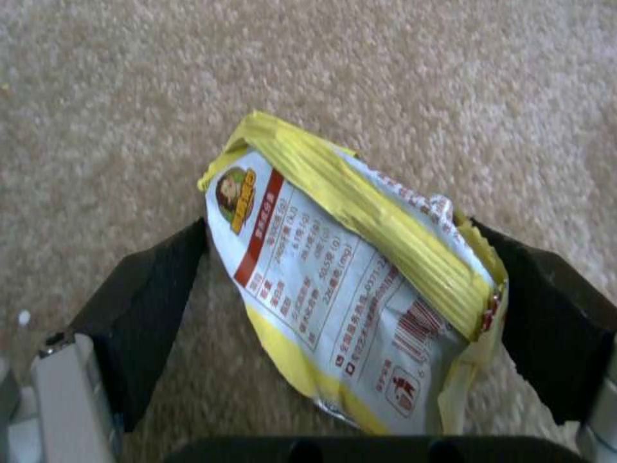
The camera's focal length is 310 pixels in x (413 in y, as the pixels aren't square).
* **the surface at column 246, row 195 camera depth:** 0.10 m.
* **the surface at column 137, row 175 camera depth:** 0.12 m.
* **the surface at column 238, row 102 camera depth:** 0.14 m.
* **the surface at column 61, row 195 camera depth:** 0.12 m.
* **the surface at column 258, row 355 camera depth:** 0.10 m.
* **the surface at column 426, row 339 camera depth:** 0.08 m.
